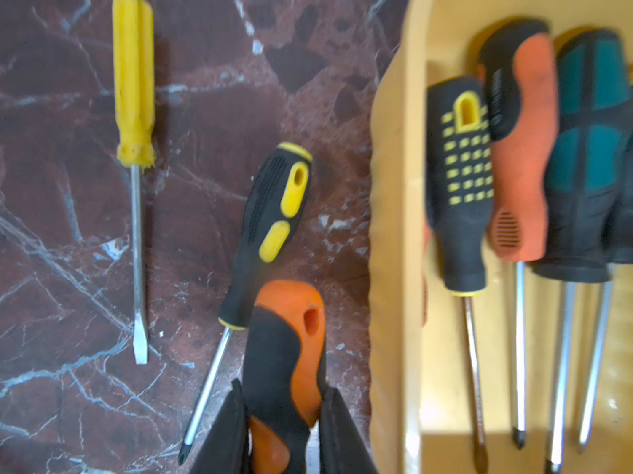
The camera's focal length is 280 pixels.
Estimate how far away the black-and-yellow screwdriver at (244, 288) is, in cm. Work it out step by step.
Actual size ≈ 16.1 cm
Edge pixels: (181, 463), (297, 145)
Size in the image = √((297 − 181)² + (463 − 145)²) = 338 px
Distance = focal length × actual size / size in the image = 280 × 16.1 / 338 = 13.3 cm
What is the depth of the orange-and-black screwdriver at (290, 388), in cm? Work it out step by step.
Actual size ≈ 2.4 cm
Edge pixels: (242, 388), (325, 388)
Size in the image = 325 − 242 = 83 px
Distance = focal length × actual size / size in the image = 280 × 2.4 / 83 = 8.1 cm
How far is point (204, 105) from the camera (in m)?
0.144
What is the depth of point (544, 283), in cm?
15.4
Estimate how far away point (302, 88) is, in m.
0.147
